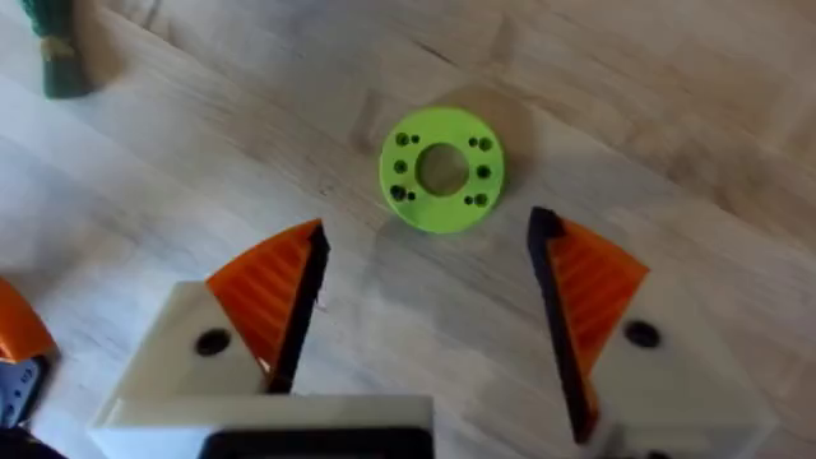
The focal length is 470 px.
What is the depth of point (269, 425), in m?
0.109
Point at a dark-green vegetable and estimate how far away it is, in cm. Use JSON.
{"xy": [55, 52], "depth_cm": 35.6}
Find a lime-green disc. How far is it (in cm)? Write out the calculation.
Position in the image: (443, 168)
Edges: (442, 107), (442, 232)
Span in pixels = 232 - 107 = 125 px
Physical span ≈ 8.6 cm
Depth = focal length · physical span / span in pixels = 470 · 8.6 / 125 = 32.3 cm
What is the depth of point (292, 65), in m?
0.352
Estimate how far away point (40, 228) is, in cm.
38.8
